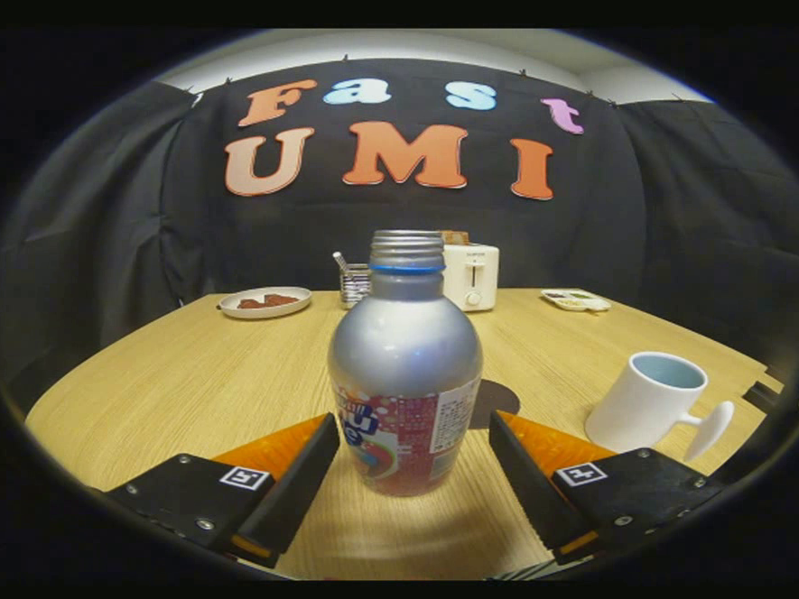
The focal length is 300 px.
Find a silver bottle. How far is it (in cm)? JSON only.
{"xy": [405, 369], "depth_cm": 10.2}
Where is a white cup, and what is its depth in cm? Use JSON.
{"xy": [648, 401], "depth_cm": 12.9}
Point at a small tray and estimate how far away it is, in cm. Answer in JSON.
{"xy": [575, 300], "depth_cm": 58.8}
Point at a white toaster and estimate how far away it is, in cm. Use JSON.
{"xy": [472, 275], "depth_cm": 54.3}
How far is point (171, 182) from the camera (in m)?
0.596
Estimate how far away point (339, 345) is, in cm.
11.3
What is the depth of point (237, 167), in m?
0.643
